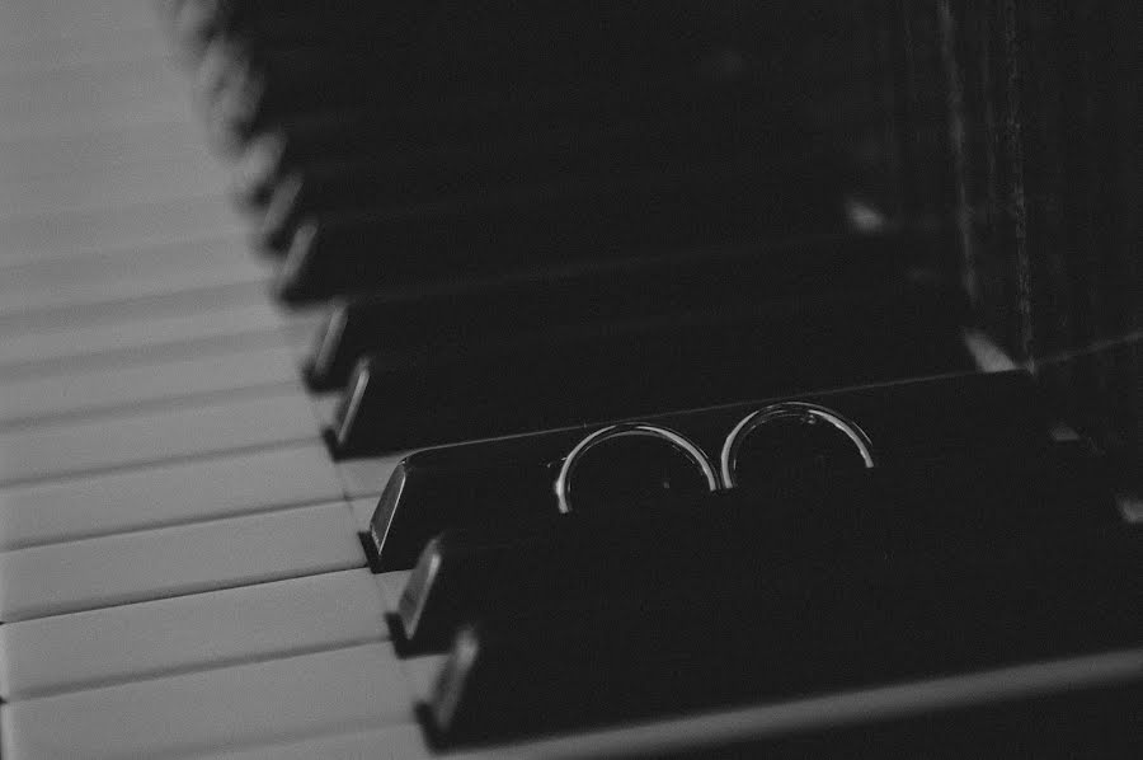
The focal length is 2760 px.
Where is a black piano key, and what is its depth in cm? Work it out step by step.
Pixel: (765, 540)
Edge pixels: (404, 591), (1110, 495)
Span in the image = sqrt((1110 - 404)**2 + (591 - 495)**2) = 712 px
Actual span ~ 9.1 cm
Depth = focal length * actual span / span in the image = 2760 * 9.1 / 712 = 35.3 cm
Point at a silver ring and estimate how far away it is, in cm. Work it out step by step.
Pixel: (621, 432)
Edge pixels: (560, 468), (697, 446)
Span in the image = sqrt((697 - 560)**2 + (468 - 446)**2) = 139 px
Actual span ~ 1.8 cm
Depth = focal length * actual span / span in the image = 2760 * 1.8 / 139 = 35.7 cm
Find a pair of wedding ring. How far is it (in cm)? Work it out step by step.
Pixel: (695, 458)
Edge pixels: (560, 470), (860, 427)
Span in the image = sqrt((860 - 560)**2 + (470 - 427)**2) = 303 px
Actual span ~ 4.1 cm
Depth = focal length * actual span / span in the image = 2760 * 4.1 / 303 = 37.3 cm
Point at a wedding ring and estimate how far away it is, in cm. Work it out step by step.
Pixel: (616, 469)
Edge pixels: (560, 470), (708, 459)
Span in the image = sqrt((708 - 560)**2 + (470 - 459)**2) = 148 px
Actual span ~ 2.0 cm
Depth = focal length * actual span / span in the image = 2760 * 2.0 / 148 = 37.3 cm
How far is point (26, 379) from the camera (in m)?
0.459
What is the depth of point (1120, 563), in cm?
34.0
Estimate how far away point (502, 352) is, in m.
0.424
